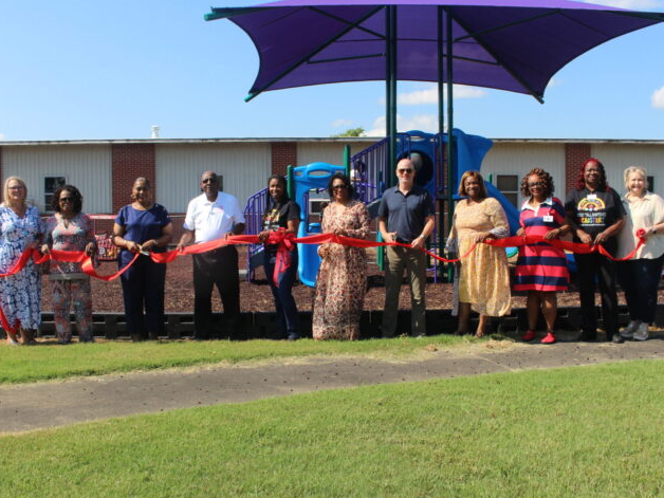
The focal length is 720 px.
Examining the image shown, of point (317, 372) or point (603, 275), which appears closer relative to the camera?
point (317, 372)

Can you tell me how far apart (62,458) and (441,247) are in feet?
27.6

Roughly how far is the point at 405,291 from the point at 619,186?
79.8ft

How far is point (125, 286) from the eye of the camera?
25.4 ft

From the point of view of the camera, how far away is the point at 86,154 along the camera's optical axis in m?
29.9

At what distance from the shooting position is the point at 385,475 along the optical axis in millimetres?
3631

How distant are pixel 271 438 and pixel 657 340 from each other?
5199 millimetres

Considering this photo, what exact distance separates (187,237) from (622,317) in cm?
513

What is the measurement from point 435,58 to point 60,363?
950cm

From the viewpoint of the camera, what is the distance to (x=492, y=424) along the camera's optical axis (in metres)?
4.45

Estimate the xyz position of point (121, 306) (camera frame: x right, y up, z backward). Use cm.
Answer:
(-286, -77, -974)

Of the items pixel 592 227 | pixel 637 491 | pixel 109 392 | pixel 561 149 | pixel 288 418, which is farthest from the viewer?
pixel 561 149

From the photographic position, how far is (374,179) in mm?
13425

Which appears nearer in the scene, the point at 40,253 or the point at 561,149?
the point at 40,253

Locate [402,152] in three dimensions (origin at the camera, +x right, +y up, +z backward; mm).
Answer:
(1149, 1573, -11863)

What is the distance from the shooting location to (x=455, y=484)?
3505 mm

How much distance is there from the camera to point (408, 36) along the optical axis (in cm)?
1280

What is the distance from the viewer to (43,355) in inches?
272

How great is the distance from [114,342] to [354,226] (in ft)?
9.46

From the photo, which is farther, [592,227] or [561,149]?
[561,149]

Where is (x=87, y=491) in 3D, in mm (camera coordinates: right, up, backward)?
(-1177, -1164, -3447)

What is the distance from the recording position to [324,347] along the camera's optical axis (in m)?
7.27

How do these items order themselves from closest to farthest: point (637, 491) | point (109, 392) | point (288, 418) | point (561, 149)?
point (637, 491), point (288, 418), point (109, 392), point (561, 149)
